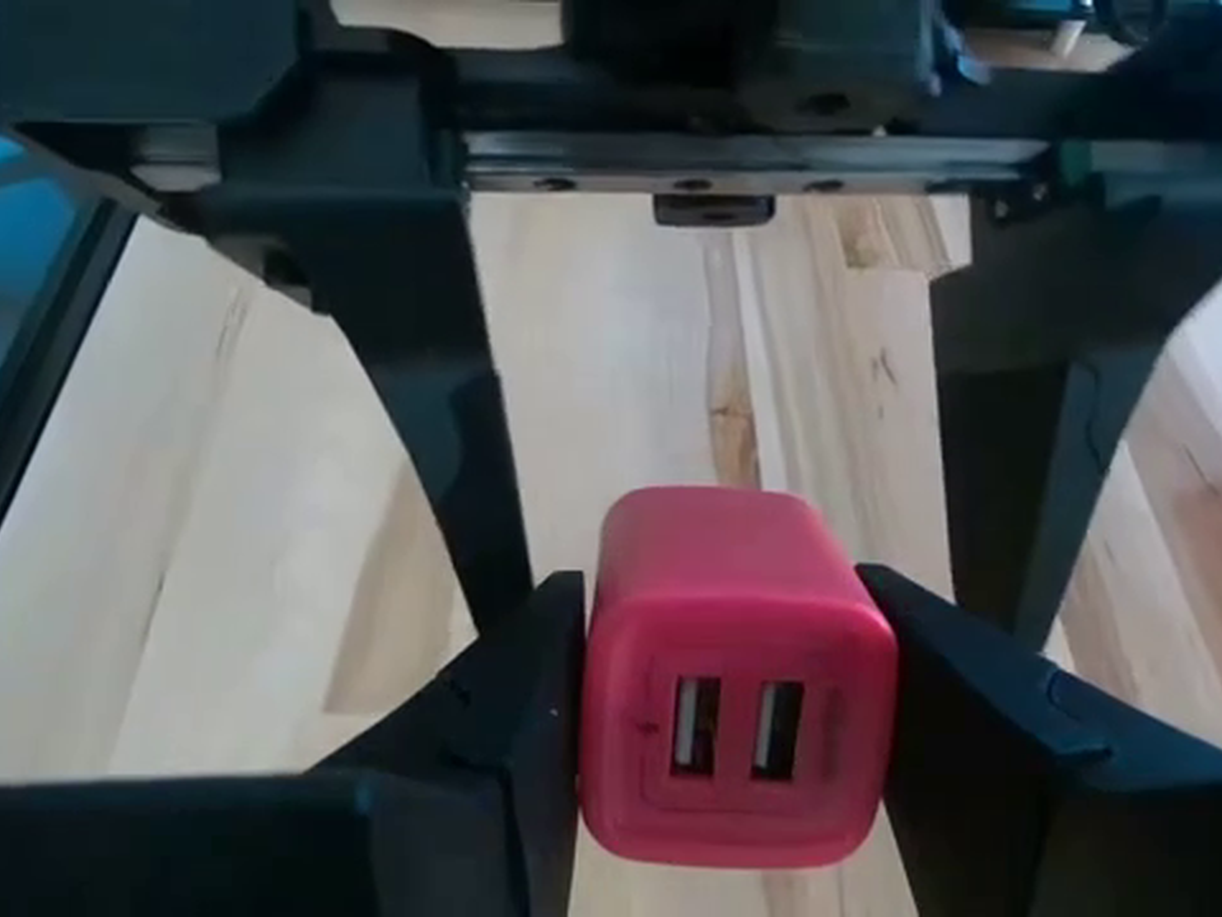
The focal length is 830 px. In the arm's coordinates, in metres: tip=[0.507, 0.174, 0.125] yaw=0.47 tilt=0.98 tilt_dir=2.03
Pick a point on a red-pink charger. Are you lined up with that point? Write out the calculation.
Red-pink charger: pixel (734, 706)
Where the gripper would land if it went straight down: (734, 595)
Offset right in the picture ≈ -0.003 m
Offset up in the picture ≈ -0.021 m
Picture right, in the arm's axes = (cos(yaw), sin(yaw)) = (cos(0.47), sin(0.47)) = (0.892, 0.453)
Picture up, in the arm's axes = (-sin(yaw), cos(yaw)) = (-0.453, 0.892)
Move = offset right * picture right + offset up * picture up = -0.003 * (0.892, 0.453) + (-0.021) * (-0.453, 0.892) = (0.007, -0.020) m
New position = tip + move = (0.507, 0.174) + (0.007, -0.020) = (0.514, 0.154) m
Distance to move = sqrt(0.007^2 + (-0.020)^2) = 0.021 m
Lined up (within 0.02 m)? 0.021 >= 0.02, so no
